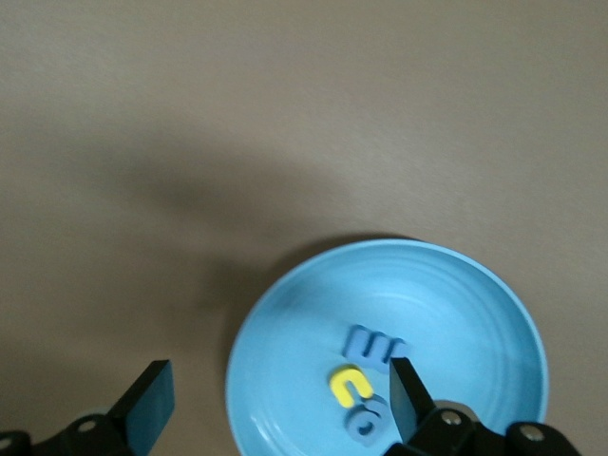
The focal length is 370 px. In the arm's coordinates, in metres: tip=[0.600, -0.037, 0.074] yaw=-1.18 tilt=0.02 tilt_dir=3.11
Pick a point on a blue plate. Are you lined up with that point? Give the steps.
Blue plate: at (456, 314)
Going straight down, the gripper lands at: (288, 311)
Error right in the image ≈ 0.108 m
Error up in the image ≈ -0.006 m
Image right, in the arm's axes = (cos(yaw), sin(yaw)) = (cos(-1.18), sin(-1.18)) = (0.381, -0.925)
Image up, in the arm's axes = (-sin(yaw), cos(yaw)) = (0.925, 0.381)
Move = error right × image right + error up × image up = 0.108 × (0.381, -0.925) + (-0.006) × (0.925, 0.381) = (0.036, -0.102) m
Goal = tip + move = (0.600, -0.037) + (0.036, -0.102) = (0.636, -0.139) m
Distance to move = √(0.036² + (-0.102)²) = 0.108 m
Lined up (within 0.02 m)? 0.108 ≥ 0.02, so no
